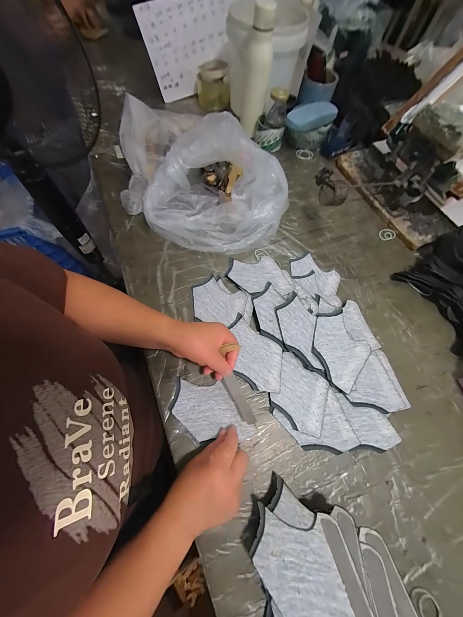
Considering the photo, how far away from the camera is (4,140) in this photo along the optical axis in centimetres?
41.3

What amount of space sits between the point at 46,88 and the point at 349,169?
3.057 feet

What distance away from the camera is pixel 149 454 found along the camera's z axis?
14.18 inches

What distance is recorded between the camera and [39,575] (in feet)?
0.515

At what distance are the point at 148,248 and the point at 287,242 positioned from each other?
0.317m

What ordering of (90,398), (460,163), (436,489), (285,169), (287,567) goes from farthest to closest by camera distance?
(285,169), (460,163), (436,489), (287,567), (90,398)

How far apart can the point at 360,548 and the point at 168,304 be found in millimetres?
436

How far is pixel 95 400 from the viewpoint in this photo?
22.9 centimetres

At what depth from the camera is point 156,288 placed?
0.435 m

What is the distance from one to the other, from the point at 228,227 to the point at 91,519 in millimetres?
494

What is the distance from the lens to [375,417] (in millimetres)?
355

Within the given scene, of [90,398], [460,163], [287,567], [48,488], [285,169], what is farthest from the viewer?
[285,169]

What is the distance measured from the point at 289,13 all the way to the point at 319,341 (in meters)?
0.868

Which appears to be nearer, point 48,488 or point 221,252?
point 48,488

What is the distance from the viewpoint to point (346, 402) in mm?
363

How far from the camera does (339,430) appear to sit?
13.59 inches

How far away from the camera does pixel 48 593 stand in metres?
0.161

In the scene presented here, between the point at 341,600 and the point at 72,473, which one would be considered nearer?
the point at 72,473

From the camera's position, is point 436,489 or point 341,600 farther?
point 436,489

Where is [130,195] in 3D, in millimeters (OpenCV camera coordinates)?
(-242, -271, 516)

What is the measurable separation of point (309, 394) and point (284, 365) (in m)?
0.061

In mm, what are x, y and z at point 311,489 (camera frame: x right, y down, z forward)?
(118, 267, 316)

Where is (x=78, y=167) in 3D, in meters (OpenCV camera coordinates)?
(-0.702, -0.647, 0.985)
